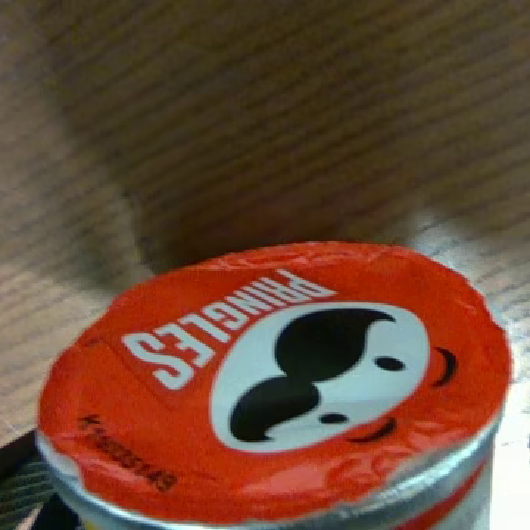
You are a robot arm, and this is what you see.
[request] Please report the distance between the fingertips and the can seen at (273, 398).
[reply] 4.0 cm
